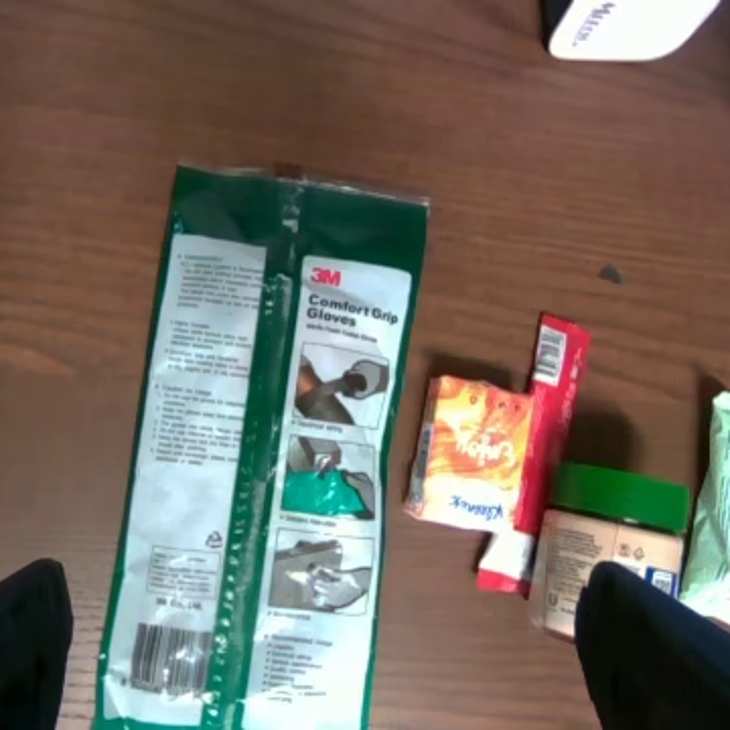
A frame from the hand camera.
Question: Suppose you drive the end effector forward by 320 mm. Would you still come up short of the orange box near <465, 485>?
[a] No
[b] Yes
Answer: a

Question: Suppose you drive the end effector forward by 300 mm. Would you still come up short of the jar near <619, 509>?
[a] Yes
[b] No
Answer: b

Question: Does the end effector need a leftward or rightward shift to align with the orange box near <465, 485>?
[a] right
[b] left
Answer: a

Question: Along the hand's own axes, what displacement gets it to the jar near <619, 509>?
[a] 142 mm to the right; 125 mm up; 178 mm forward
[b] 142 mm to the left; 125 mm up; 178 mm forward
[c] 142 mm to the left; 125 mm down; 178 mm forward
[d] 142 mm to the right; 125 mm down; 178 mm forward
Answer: d

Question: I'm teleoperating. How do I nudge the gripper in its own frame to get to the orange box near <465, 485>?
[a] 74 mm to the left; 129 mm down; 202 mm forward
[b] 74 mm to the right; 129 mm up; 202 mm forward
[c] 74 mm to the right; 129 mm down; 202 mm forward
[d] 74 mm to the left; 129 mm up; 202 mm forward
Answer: c

